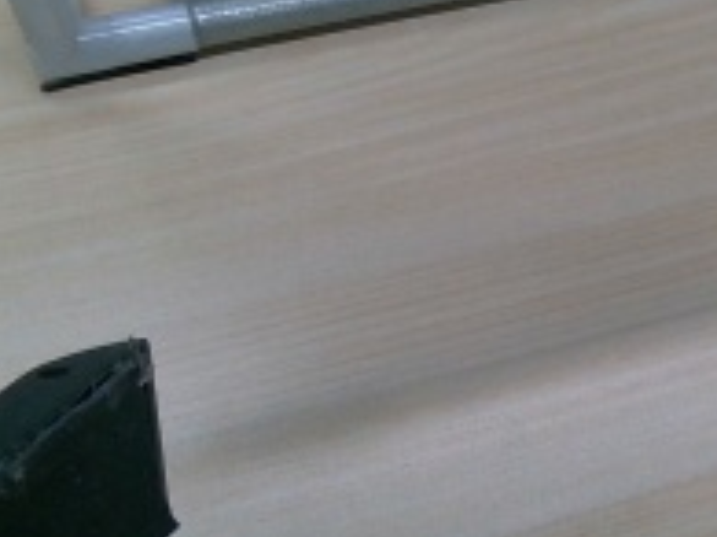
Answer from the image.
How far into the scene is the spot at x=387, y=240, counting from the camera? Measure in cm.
17.1
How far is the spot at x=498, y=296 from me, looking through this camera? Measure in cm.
16.2
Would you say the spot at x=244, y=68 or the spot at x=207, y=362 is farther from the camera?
spot at x=244, y=68
